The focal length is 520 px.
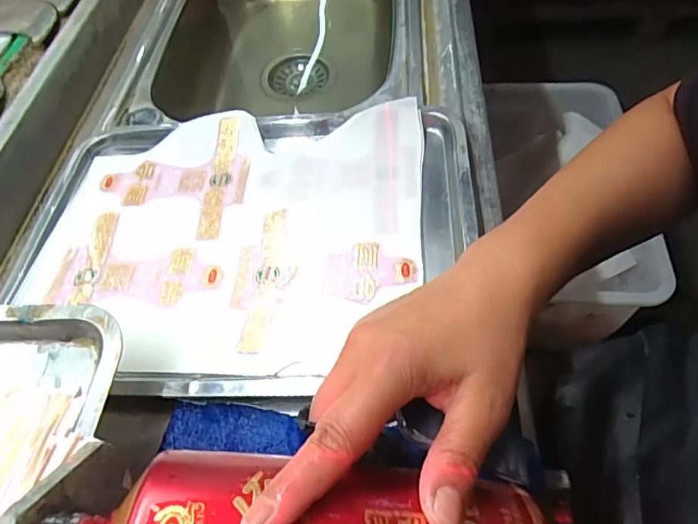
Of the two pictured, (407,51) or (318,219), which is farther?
(407,51)

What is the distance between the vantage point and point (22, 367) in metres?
0.344

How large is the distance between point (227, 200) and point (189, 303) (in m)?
0.111

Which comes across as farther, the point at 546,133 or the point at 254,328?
the point at 546,133

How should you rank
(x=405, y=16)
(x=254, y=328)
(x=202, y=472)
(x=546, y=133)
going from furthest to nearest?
(x=546, y=133) → (x=405, y=16) → (x=254, y=328) → (x=202, y=472)

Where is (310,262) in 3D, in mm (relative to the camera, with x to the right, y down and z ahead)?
(-31, 0, 417)

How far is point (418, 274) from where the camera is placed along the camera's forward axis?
0.399 metres

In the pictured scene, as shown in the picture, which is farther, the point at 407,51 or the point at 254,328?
the point at 407,51

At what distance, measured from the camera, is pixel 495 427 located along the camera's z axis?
22.2 cm

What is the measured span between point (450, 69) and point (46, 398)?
18.56 inches

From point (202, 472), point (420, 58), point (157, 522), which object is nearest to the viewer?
point (157, 522)

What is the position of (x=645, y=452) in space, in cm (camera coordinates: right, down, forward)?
(17.5, 11.2, 30.6)

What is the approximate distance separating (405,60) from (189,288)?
338mm

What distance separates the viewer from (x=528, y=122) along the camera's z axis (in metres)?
1.257

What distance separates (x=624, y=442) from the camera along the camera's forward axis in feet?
1.150

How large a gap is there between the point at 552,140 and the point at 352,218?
102.2cm

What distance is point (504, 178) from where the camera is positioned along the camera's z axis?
4.523 ft

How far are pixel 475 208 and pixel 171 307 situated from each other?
0.253 meters

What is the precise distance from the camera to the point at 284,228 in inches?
17.41

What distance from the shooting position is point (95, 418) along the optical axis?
0.977ft

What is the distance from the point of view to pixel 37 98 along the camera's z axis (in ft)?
1.805

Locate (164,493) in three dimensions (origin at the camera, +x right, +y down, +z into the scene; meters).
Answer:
(-0.077, 0.096, 0.217)

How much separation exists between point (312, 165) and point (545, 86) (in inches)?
35.38
